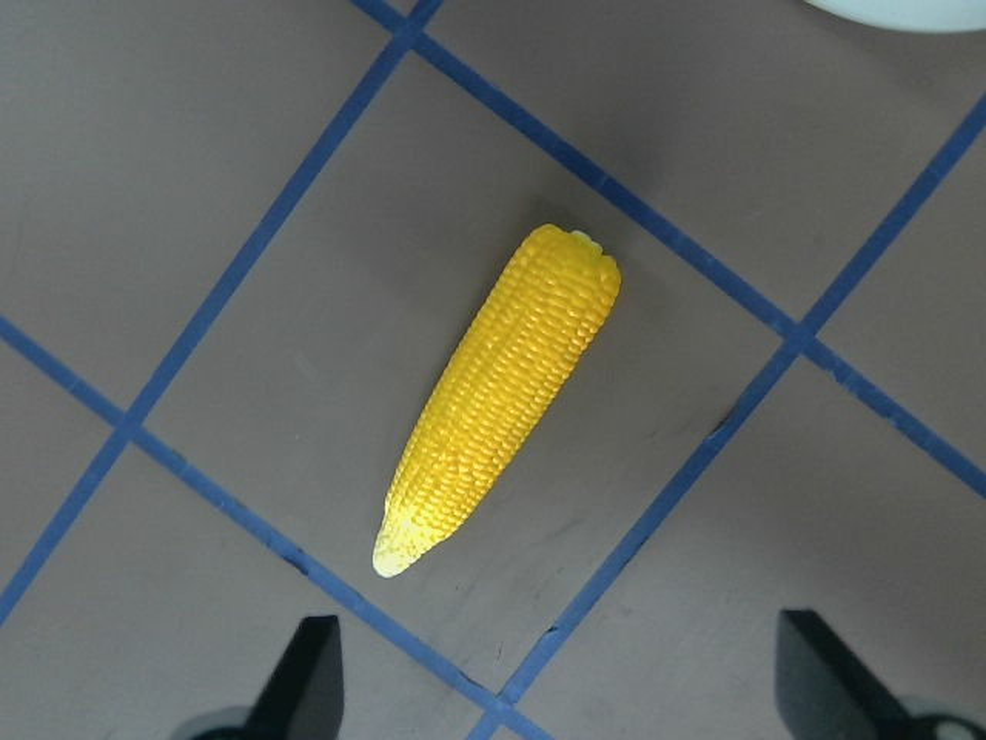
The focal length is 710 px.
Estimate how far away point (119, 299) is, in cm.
36.5
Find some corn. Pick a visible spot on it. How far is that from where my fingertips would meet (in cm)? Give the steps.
Where the fingertips would meet: pixel (552, 628), depth ~ 16.0 cm
Corn: pixel (552, 296), depth ~ 30.8 cm
Forward = object depth - fingertip depth = 30.8 - 16.0 = 14.8 cm
Right of the fingertips ~ 1.1 cm
Down from the fingertips ~ -9.0 cm
Distance = sqrt(forward**2 + right**2 + down**2) = sqrt(14.8**2 + 1.1**2 + (-9.0)**2) = 17.4 cm
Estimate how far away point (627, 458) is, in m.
0.358
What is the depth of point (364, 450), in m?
0.365
